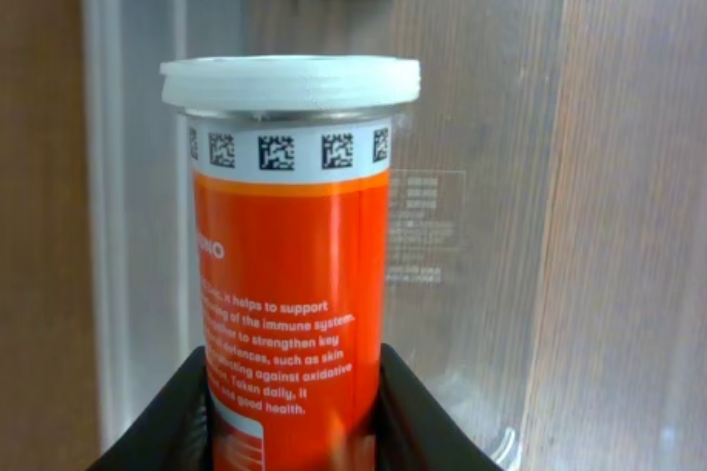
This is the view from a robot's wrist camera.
[request] how far left right up down to get on the white cap
[reply] left 0.2 cm; up 5.7 cm
[request] What's the depth of the white cap in this frame?
[reply] approx. 6.2 cm
